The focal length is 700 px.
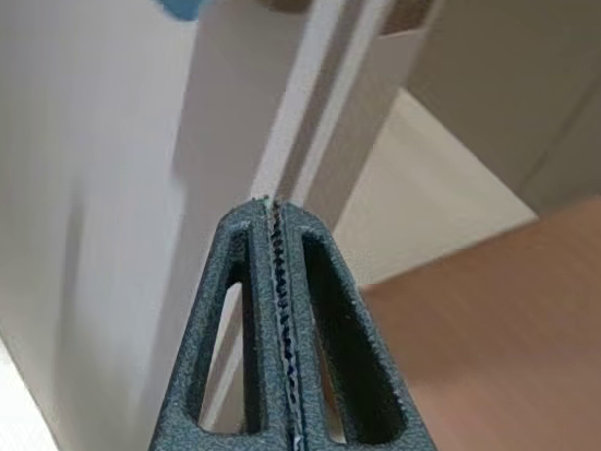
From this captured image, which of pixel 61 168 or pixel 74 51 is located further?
pixel 61 168

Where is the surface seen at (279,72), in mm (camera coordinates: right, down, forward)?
(-12, -75, 352)

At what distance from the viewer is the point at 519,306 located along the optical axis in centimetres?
70.1

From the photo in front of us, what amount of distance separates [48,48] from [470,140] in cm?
64.3

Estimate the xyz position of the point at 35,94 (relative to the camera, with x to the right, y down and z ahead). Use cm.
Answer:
(-24.5, -12.2, 62.8)

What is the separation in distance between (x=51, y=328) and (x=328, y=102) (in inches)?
23.90

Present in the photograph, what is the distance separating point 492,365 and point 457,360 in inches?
1.28

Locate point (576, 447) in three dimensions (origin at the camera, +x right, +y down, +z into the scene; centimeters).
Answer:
(22.7, 18.5, 61.2)

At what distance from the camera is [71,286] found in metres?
0.718

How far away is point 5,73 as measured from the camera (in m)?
0.680

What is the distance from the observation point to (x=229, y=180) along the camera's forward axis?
408 millimetres

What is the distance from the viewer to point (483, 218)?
922 mm

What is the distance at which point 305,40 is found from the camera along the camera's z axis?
0.339 meters

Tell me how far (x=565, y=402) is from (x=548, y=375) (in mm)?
27

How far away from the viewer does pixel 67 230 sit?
0.679 metres

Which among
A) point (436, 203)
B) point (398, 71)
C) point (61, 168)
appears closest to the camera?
point (398, 71)

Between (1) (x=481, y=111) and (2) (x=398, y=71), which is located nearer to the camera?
(2) (x=398, y=71)

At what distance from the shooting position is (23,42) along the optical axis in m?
0.614

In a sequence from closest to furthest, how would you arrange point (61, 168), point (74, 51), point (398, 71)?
point (398, 71) → point (74, 51) → point (61, 168)

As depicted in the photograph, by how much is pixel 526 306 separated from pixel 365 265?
7.48 inches

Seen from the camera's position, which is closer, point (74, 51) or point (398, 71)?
point (398, 71)

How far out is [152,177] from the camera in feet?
1.590

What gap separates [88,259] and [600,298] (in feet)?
1.656
